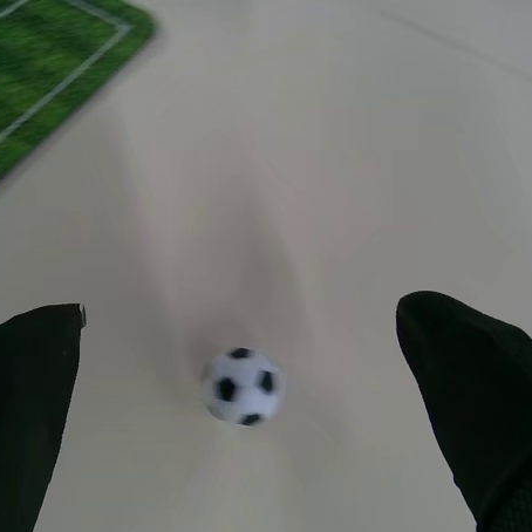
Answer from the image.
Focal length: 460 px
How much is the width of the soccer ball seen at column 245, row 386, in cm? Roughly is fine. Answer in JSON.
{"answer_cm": 2}
